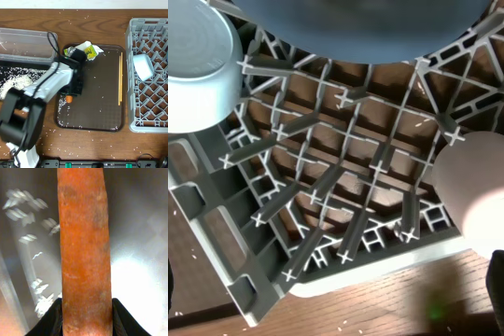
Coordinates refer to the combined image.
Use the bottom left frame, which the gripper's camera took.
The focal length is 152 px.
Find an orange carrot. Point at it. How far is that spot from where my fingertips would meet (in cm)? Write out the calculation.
Where the fingertips would meet: at (86, 305), depth ≈ 9.5 cm
Orange carrot: at (85, 248), depth ≈ 7.3 cm
Ahead = object depth - fingertip depth = 7.3 - 9.5 = -2.2 cm
Right of the fingertips ≈ -0.1 cm
Down from the fingertips ≈ -3.6 cm
Distance = sqrt(ahead^2 + right^2 + down^2) = sqrt((-2.2)^2 + (-0.1)^2 + (-3.6)^2) = 4.2 cm
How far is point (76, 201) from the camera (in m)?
0.072
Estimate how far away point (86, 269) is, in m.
0.074
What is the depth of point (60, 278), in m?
0.119
